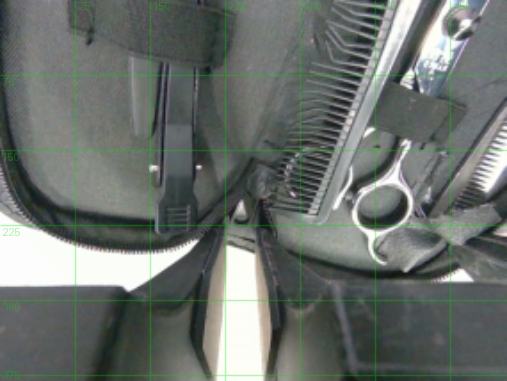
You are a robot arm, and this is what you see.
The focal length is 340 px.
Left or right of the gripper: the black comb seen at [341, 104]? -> right
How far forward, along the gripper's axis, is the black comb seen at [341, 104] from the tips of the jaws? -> about 15 mm
